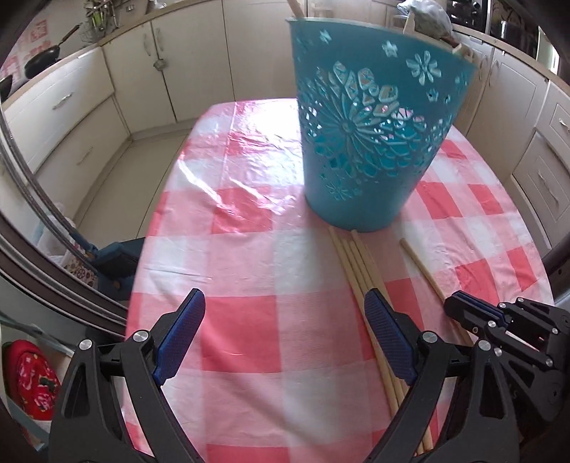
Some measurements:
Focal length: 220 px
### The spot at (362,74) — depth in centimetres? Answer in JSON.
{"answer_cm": 7.7}

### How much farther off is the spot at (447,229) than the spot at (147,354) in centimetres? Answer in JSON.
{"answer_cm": 12.4}

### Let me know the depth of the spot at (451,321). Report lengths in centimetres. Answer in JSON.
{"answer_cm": 13.2}

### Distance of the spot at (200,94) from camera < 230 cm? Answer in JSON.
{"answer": true}

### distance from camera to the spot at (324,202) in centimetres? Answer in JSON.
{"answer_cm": 17.7}

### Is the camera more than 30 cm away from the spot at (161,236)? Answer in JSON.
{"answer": false}

